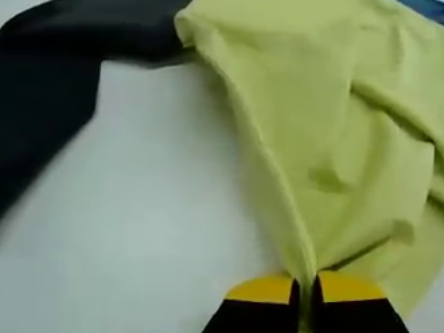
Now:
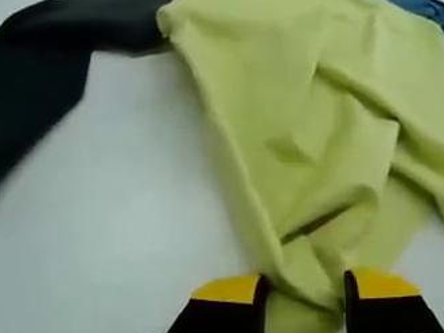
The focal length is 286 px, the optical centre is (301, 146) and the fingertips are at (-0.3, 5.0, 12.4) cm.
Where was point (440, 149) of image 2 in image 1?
out of view
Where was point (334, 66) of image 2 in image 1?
[369, 84]
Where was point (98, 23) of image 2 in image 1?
[109, 28]
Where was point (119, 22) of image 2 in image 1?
[131, 27]
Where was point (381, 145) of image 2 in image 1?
[419, 171]
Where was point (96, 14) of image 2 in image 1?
[105, 18]
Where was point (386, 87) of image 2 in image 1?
[421, 106]
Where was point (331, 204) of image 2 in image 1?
[373, 235]
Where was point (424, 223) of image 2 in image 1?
out of view
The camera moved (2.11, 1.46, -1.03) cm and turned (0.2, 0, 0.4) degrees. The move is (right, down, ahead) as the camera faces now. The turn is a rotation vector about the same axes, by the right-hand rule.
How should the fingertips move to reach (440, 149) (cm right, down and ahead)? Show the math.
In image 1: out of view, so can't triangulate
Depth: about 18.4 cm
Right of the camera: about 9.8 cm
Down from the camera: about 0.2 cm
From the fingertips = (right, down, depth) - fingertips = (9.8, 0.2, 18.4) - (-0.3, 5.0, 12.4) = (10.1, -4.8, 6.0) cm
Between the fingers? no
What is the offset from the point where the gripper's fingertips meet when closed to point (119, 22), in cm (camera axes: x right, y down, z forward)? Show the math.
In image 1: (131, 27)
Lens distortion: too large to triangulate
Depth: about 17.0 cm
Right of the camera: about -13.8 cm
Down from the camera: about -9.5 cm
From the fingertips = (right, down, depth) - fingertips = (-13.8, -9.5, 17.0) - (-0.3, 5.0, 12.4) = (-13.5, -14.5, 4.6) cm
Between the fingers? no
